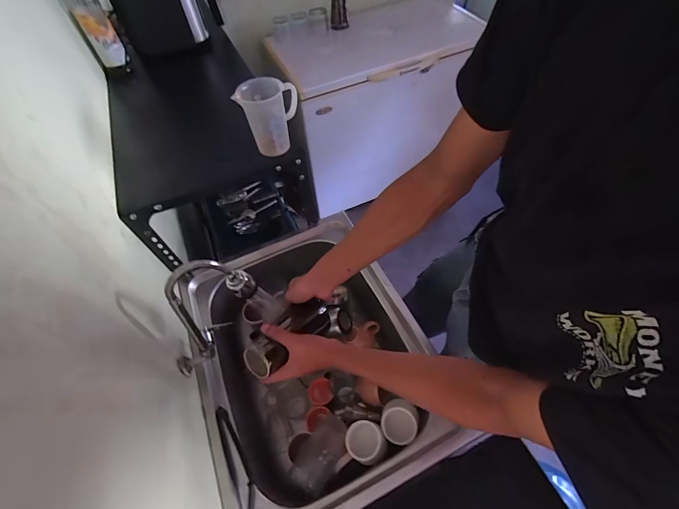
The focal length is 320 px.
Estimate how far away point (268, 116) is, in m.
0.637
